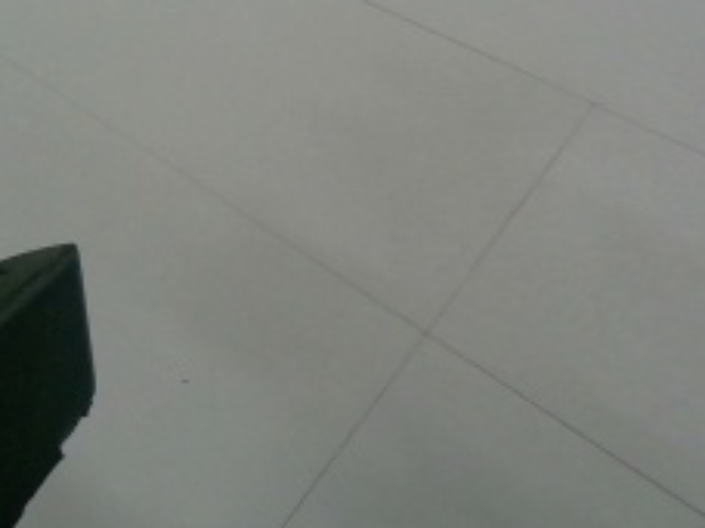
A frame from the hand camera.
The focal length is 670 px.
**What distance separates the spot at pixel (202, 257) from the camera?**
20.3 cm

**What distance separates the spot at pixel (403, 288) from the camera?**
19.0 cm

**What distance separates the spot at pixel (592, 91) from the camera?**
21.1 cm

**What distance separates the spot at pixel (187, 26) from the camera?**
24.6 cm

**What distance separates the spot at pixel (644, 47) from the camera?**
21.6 cm

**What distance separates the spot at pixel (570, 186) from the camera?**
19.8 cm

